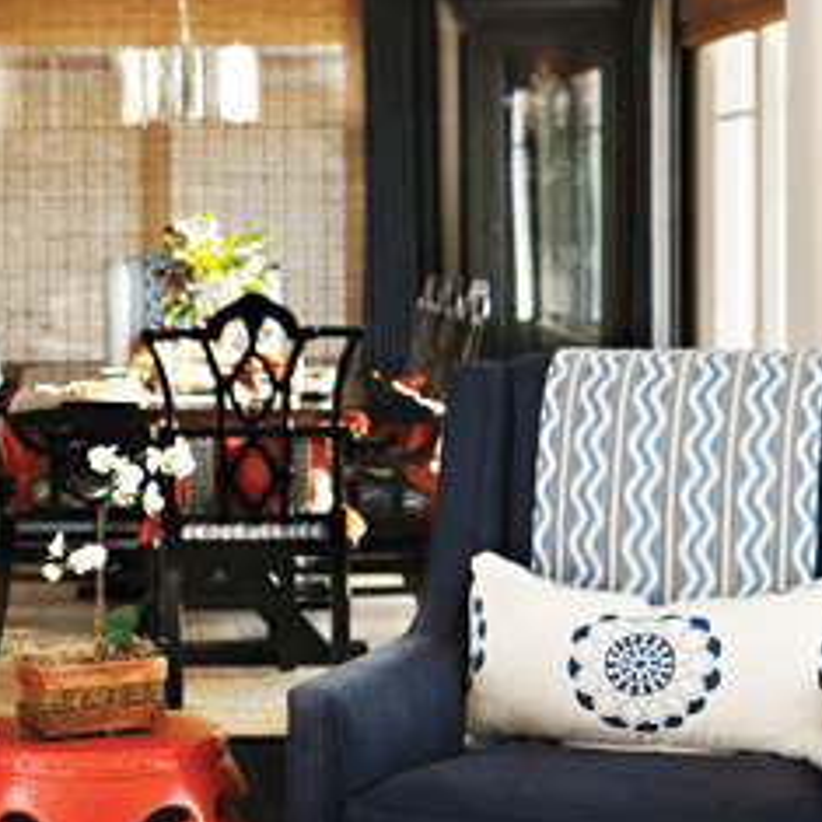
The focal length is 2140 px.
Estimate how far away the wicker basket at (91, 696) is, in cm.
304.9
